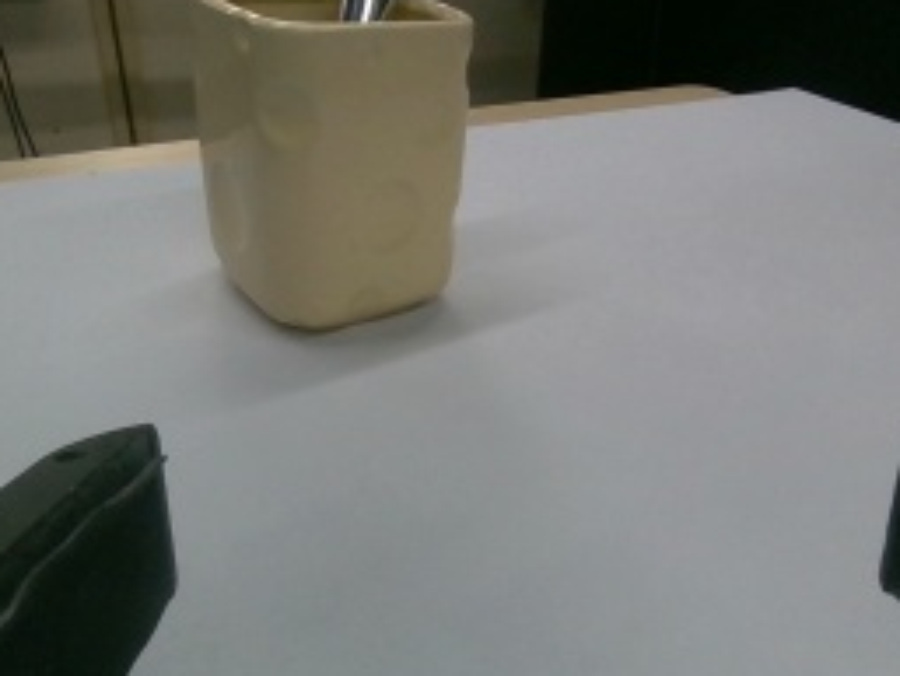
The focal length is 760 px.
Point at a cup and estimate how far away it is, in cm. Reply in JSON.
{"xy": [334, 148], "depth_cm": 24.6}
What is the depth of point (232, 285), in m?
0.318
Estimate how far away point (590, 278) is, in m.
0.351
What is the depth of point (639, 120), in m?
0.567
